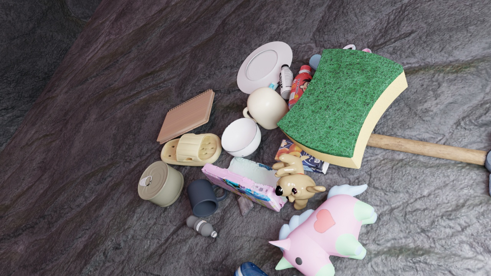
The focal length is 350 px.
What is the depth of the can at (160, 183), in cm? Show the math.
Edges: (142, 173), (179, 196)
Actual span ≈ 13.4 cm
Span in pixels = √((179 − 142)² + (196 − 173)²) = 44 px
Distance from the camera = focal length × actual span / span in pixels = 350 × 13.4 / 44 = 106.6 cm
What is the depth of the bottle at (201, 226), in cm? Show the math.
Edges: (187, 218), (217, 236)
Actual span ≈ 9.3 cm
Span in pixels = √((217 − 187)² + (236 − 218)²) = 35 px
Distance from the camera = focal length × actual span / span in pixels = 350 × 9.3 / 35 = 93.0 cm
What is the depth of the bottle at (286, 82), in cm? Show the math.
Edges: (287, 64), (284, 99)
Actual span ≈ 10.1 cm
Span in pixels = √((287 − 284)² + (99 − 64)²) = 35 px
Distance from the camera = focal length × actual span / span in pixels = 350 × 10.1 / 35 = 101.0 cm
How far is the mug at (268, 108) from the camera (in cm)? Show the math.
Edges: (248, 96), (283, 116)
Actual span ≈ 11.2 cm
Span in pixels = √((283 − 248)² + (116 − 96)²) = 40 px
Distance from the camera = focal length × actual span / span in pixels = 350 × 11.2 / 40 = 98.0 cm
